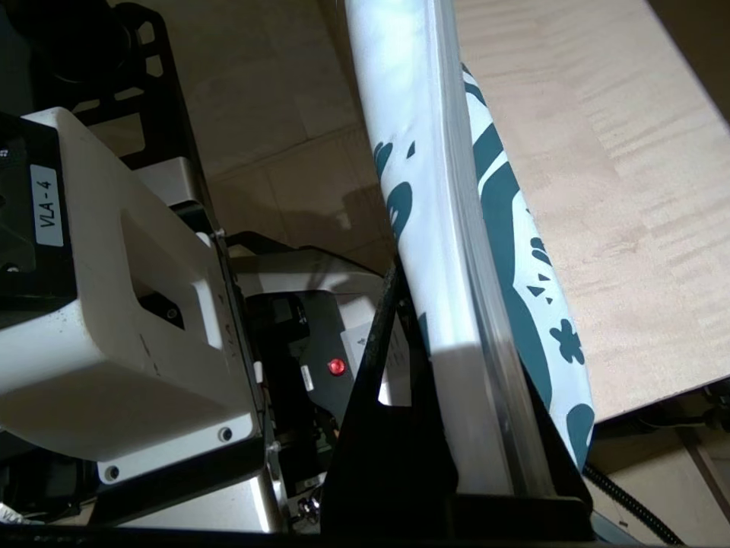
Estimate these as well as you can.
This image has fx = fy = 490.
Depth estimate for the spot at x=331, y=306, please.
It's roughly 0.823 m from the lens.
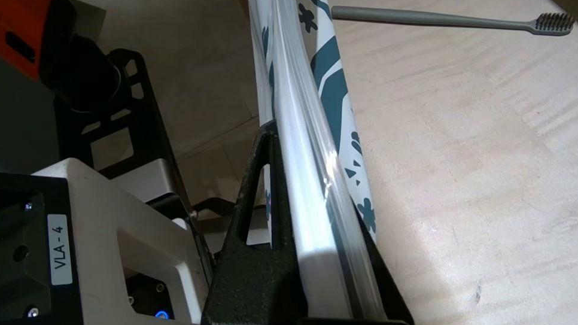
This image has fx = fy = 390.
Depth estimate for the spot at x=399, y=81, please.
It's roughly 0.311 m from the lens.
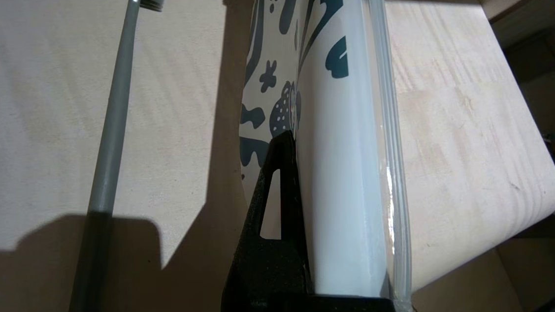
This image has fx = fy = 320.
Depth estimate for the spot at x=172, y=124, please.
It's roughly 0.151 m from the lens.
